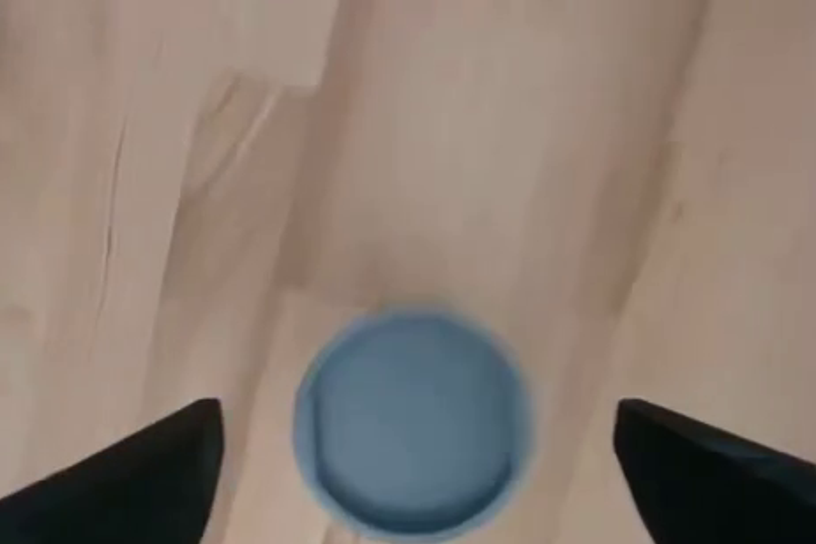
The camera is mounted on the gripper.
fingertips to the short blue-grey-topped can at pixel [410, 440], forward component along the gripper's axis only? Reply in plain English.
1.6 inches along the approach axis.
